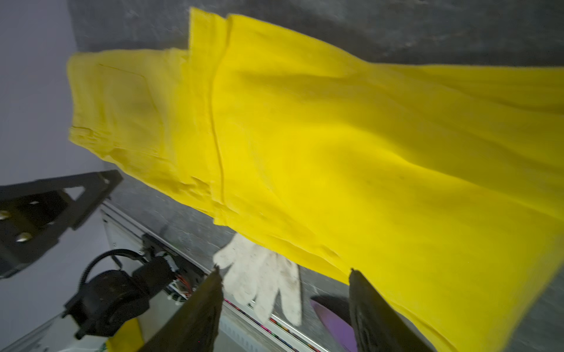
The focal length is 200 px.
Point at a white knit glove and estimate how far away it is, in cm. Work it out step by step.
Location: (261, 273)
Edge pixels: (224, 246), (301, 313)
Size in the image = sqrt((301 - 224)^2 + (313 - 246)^2) = 102 px
Physical size ≈ 13.8 cm
Distance = focal length * physical size / size in the image = 200 * 13.8 / 102 = 27.1 cm
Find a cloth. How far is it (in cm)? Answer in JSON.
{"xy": [392, 171], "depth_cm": 14.7}
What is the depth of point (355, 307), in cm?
8.8
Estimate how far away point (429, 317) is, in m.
0.161
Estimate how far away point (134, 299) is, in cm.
33.2
